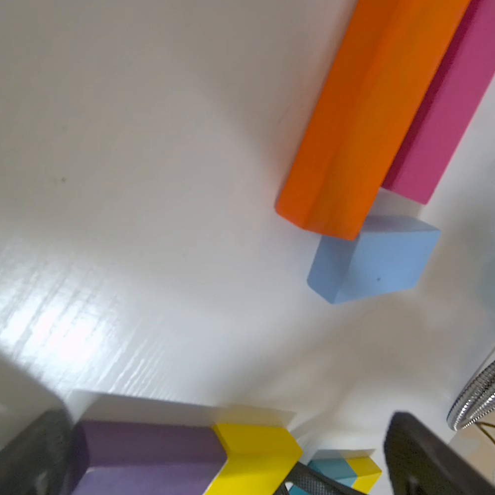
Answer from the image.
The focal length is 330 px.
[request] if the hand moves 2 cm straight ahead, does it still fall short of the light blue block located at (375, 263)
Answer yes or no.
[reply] Yes
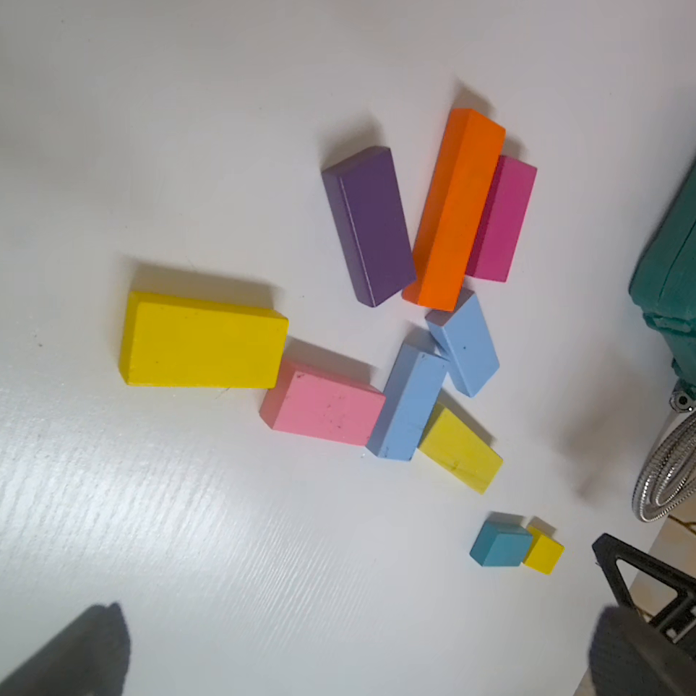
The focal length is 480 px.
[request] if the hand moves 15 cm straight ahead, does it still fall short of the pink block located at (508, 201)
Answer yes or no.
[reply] Yes
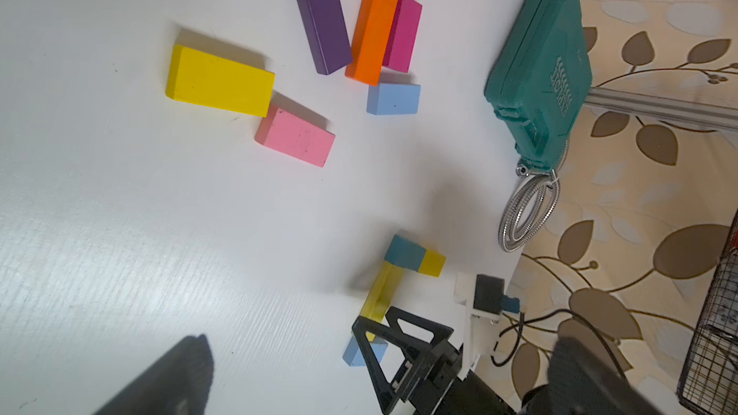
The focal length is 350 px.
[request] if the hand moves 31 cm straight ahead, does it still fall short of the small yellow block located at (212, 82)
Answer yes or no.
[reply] No
